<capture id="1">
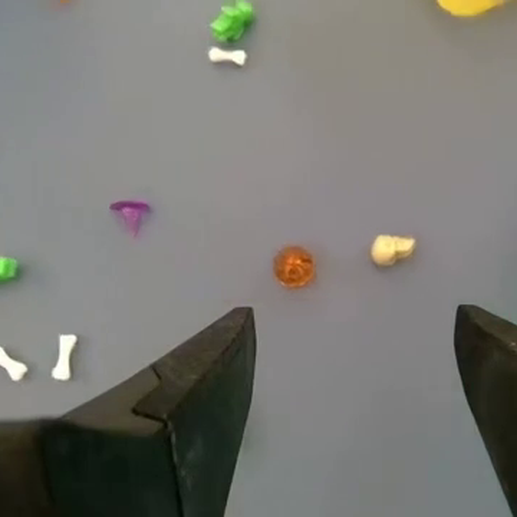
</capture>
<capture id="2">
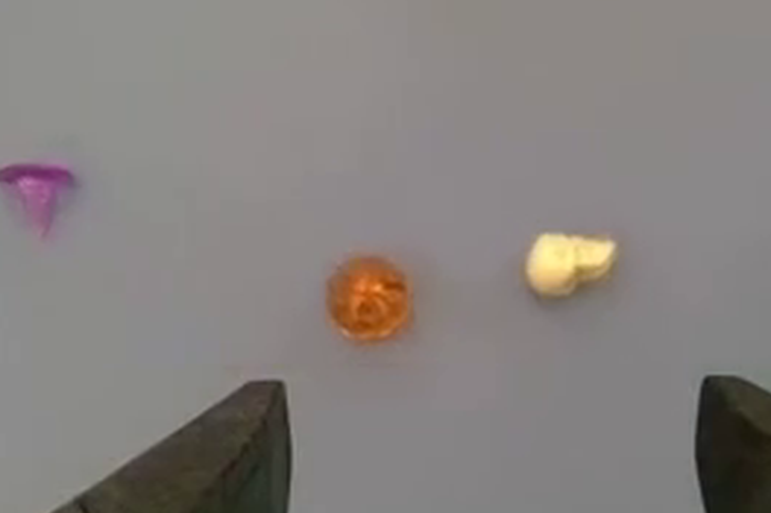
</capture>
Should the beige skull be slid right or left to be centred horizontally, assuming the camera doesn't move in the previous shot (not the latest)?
Left
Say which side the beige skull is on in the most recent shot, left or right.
Right
